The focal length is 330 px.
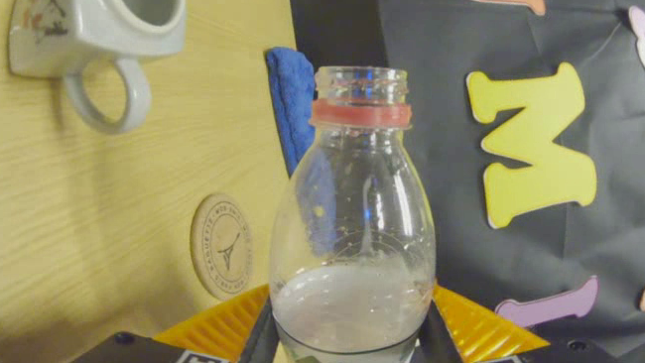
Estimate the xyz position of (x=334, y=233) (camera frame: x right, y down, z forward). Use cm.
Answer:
(0.4, 1.9, 10.0)

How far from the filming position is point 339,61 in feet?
2.05

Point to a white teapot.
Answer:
[99, 0]

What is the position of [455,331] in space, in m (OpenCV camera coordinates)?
(0.046, 0.063, 0.096)

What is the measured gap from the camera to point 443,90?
606 millimetres

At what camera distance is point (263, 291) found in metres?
0.14

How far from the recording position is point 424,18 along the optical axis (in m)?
0.59

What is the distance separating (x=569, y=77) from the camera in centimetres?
56.1

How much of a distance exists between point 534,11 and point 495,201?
0.56 metres

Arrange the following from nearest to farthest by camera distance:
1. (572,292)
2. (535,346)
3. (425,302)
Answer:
1. (535,346)
2. (425,302)
3. (572,292)

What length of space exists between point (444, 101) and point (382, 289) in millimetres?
605

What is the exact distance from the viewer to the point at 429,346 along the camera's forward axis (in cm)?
10.4

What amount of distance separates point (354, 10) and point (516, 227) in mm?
660

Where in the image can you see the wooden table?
(15, 208)

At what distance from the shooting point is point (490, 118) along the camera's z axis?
60.0 cm

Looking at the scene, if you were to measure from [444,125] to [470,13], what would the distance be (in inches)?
12.63

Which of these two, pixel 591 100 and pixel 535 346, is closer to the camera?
pixel 535 346

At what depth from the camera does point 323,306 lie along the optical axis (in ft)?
0.34

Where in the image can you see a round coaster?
(221, 245)

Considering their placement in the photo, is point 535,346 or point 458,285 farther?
point 458,285
